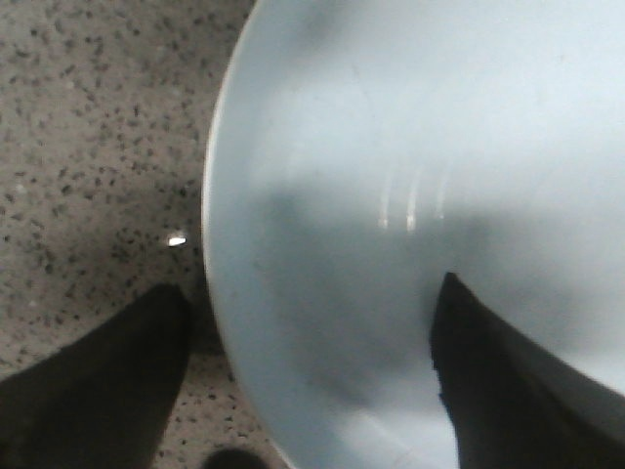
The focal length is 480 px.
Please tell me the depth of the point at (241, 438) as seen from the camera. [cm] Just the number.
13.3
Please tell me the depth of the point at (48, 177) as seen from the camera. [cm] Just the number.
12.4
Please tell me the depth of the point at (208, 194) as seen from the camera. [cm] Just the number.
11.7
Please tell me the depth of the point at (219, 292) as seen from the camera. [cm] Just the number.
12.3
